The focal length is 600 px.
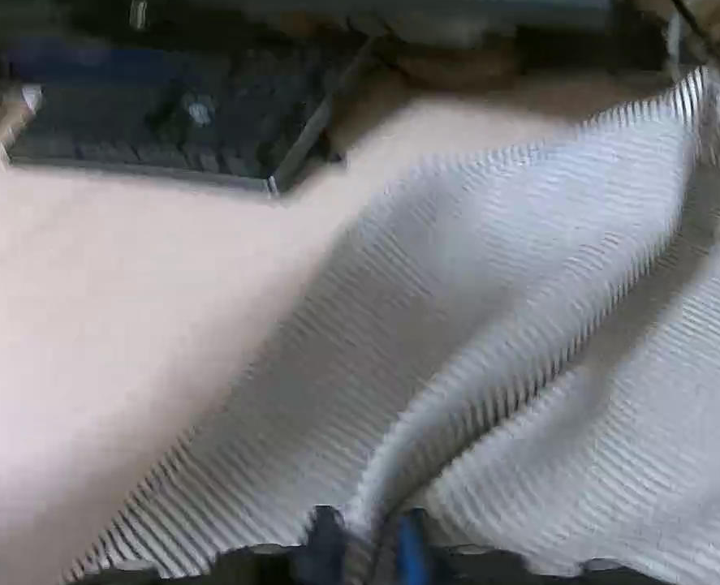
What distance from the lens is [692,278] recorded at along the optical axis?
8.91 inches

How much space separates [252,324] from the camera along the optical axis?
0.28 metres

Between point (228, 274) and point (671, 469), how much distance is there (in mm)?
234

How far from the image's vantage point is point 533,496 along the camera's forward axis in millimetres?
169

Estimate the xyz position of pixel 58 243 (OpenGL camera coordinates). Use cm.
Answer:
(-22.0, 4.2, -40.7)

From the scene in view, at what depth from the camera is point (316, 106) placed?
356 mm

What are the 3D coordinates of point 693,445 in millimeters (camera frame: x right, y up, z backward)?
(110, -47, -173)

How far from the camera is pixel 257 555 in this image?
9.0 cm

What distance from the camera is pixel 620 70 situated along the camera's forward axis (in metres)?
0.38

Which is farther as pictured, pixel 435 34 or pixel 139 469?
pixel 435 34

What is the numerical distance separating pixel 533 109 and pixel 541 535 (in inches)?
11.73

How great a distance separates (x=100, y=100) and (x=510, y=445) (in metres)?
0.48

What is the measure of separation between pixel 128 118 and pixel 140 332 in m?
0.23

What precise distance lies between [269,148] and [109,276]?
0.406 ft

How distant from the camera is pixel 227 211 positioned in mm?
366

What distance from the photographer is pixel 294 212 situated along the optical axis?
34.6 centimetres

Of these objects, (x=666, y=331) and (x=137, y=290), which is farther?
(x=137, y=290)

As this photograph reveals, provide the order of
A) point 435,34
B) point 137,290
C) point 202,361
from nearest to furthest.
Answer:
1. point 202,361
2. point 137,290
3. point 435,34

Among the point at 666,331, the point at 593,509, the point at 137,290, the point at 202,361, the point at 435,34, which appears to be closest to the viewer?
the point at 593,509

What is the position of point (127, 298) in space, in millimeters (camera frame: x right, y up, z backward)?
(-131, 0, -327)

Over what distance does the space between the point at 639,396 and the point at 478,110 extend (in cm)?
25.6

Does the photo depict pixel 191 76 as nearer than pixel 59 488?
No

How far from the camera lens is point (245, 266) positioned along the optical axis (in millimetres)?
319
